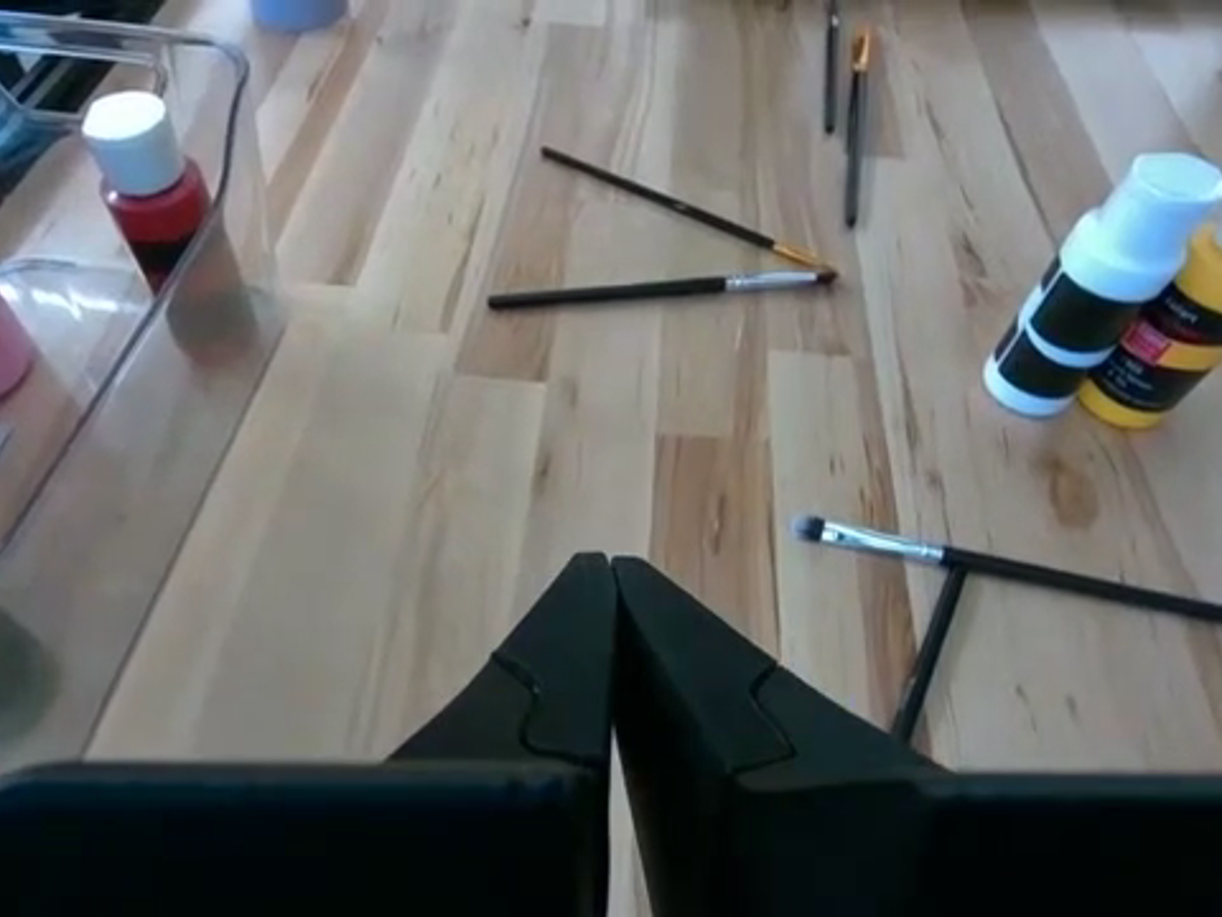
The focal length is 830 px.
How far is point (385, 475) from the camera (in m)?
0.306
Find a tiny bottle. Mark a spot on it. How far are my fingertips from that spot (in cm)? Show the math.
Where the fingertips would meet: pixel (611, 610), depth: about 11.0 cm
Tiny bottle: pixel (1116, 266), depth: about 26.7 cm
Forward = object depth - fingertip depth = 26.7 - 11.0 = 15.7 cm
Right of the fingertips: about 18.0 cm
Down from the fingertips: about -8.4 cm
Straight-line distance = sqrt(forward^2 + right^2 + down^2) = sqrt(15.7^2 + 18.0^2 + (-8.4)^2) = 25.3 cm
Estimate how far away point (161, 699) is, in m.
0.255
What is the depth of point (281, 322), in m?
0.349
